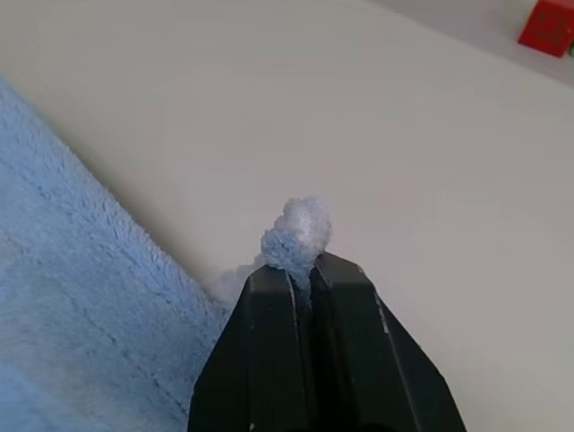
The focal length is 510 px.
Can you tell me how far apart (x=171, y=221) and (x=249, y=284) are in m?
0.135

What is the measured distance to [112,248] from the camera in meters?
0.116

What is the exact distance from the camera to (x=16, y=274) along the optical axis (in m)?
0.118

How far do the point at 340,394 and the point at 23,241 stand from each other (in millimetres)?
96

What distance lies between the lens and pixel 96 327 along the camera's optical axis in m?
0.108

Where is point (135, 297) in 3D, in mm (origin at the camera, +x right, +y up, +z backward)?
(-33, -18, -109)

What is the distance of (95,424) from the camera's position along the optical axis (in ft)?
0.320

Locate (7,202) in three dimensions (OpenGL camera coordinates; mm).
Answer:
(-74, 4, -128)

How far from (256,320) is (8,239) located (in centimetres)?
8.5

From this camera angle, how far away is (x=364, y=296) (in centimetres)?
7.6

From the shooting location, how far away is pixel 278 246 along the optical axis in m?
0.088

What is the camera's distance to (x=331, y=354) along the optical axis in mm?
67

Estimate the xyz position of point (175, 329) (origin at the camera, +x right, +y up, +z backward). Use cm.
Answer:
(-2.3, -2.4, -10.3)

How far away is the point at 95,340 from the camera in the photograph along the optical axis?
10.6cm

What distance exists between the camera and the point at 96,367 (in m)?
0.104
